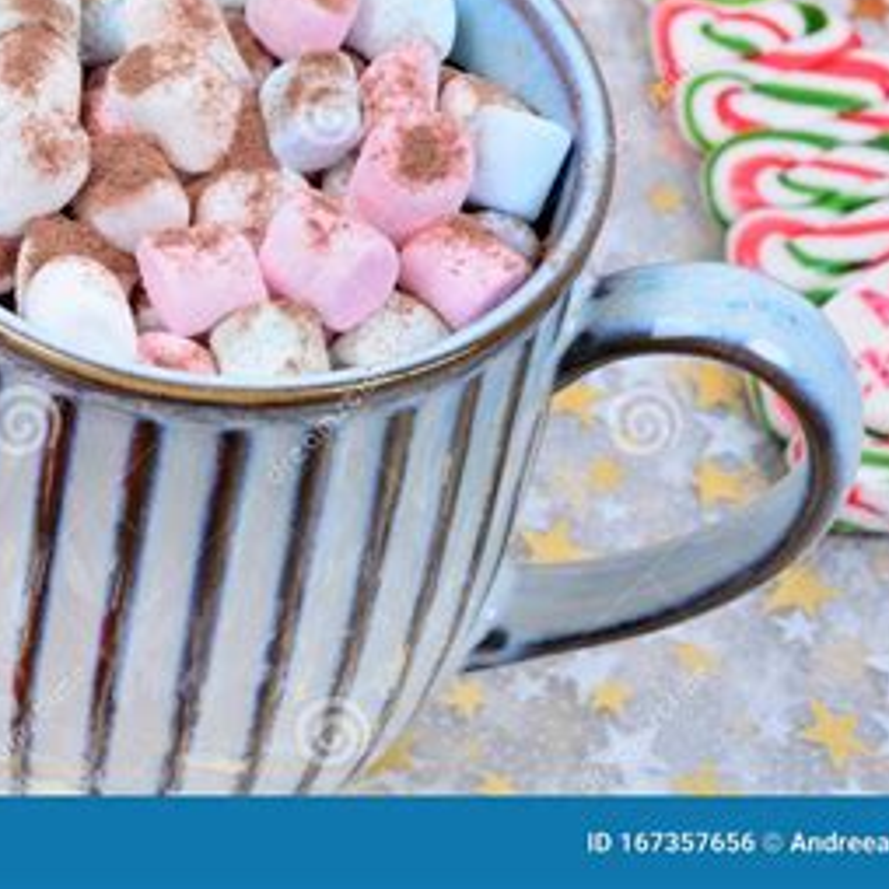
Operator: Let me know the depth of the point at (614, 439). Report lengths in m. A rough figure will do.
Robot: Roughly 0.58 m from the viewpoint.
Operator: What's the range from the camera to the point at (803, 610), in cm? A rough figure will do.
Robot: Maybe 56 cm.
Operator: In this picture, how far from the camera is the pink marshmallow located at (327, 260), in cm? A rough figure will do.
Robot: Close to 42 cm.
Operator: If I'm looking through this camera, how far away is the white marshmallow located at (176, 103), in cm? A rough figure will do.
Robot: Estimated at 43 cm.
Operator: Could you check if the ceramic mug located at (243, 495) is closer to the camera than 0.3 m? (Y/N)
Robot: N
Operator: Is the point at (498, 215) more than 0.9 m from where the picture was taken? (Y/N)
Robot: N
